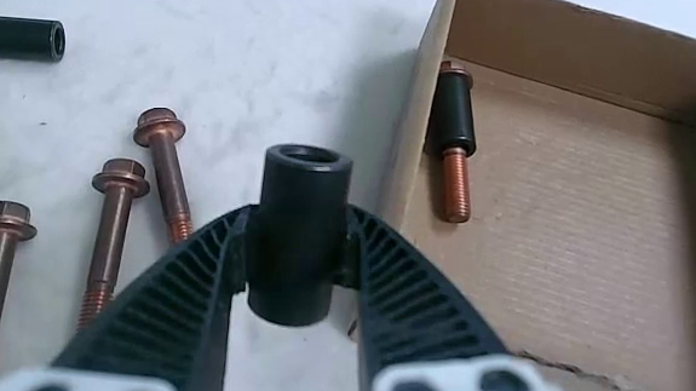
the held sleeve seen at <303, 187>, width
0.023 meters
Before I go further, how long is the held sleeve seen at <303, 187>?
0.042 meters
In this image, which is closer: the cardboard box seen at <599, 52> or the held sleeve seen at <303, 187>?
the held sleeve
